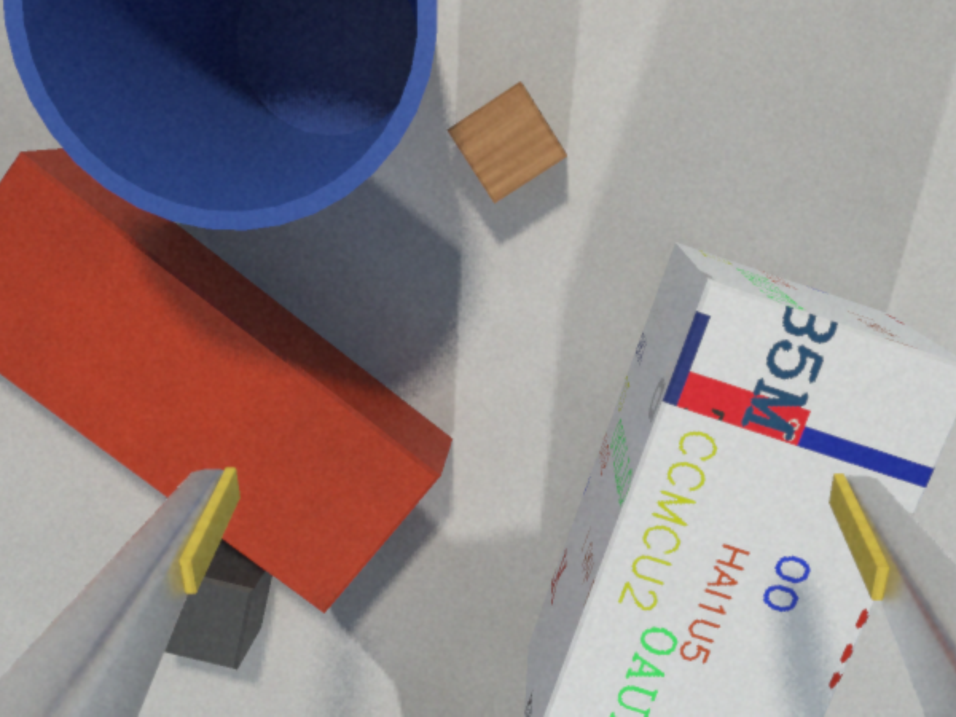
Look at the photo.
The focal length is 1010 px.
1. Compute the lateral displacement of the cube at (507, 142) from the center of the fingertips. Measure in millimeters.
6 millimeters left
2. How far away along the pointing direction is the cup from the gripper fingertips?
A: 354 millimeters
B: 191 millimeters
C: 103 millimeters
C
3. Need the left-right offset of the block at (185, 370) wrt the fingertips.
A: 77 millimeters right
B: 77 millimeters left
B
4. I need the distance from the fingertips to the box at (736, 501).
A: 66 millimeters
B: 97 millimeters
A
